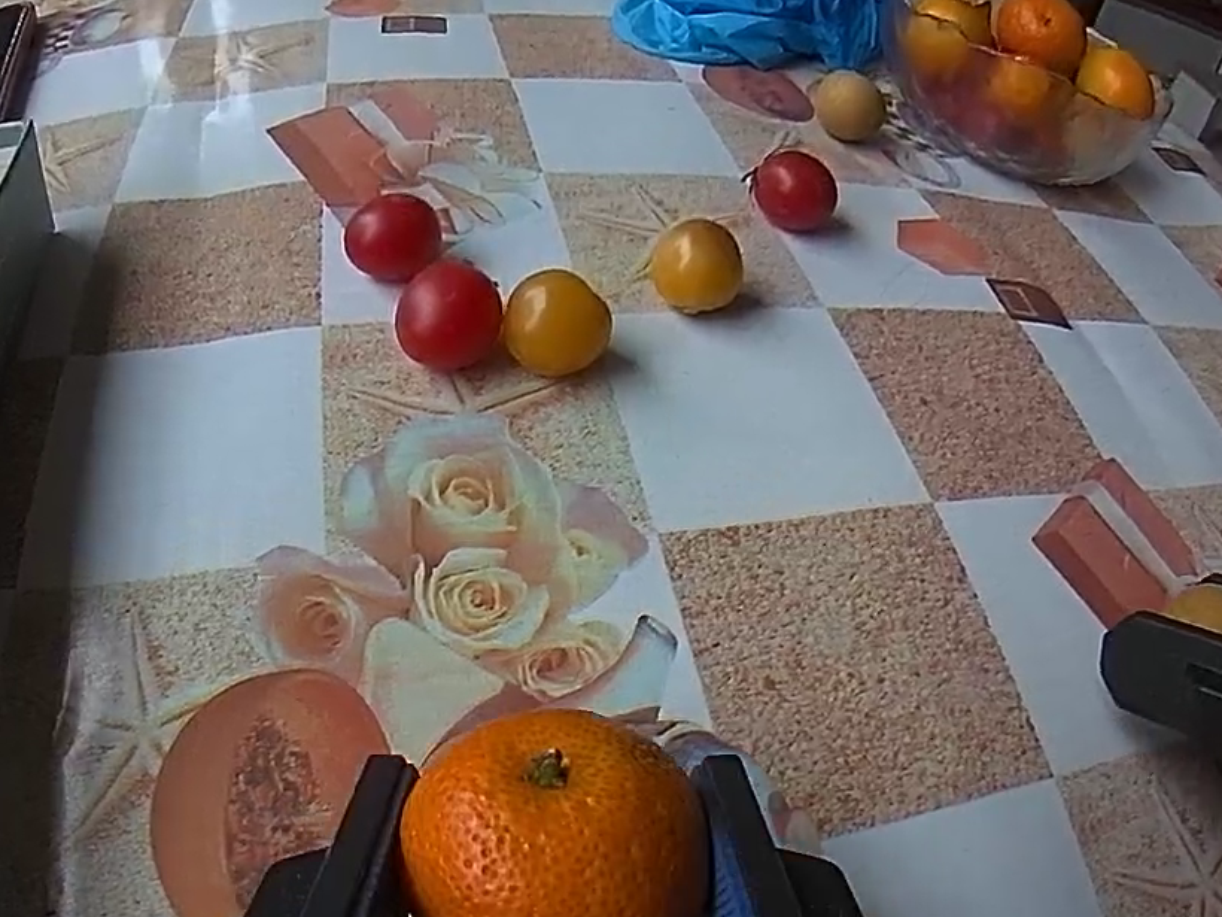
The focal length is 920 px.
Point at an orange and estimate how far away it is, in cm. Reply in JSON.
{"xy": [558, 855], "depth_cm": 9.1}
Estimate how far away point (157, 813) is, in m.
0.136
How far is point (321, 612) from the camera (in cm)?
16.1
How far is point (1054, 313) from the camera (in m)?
0.246
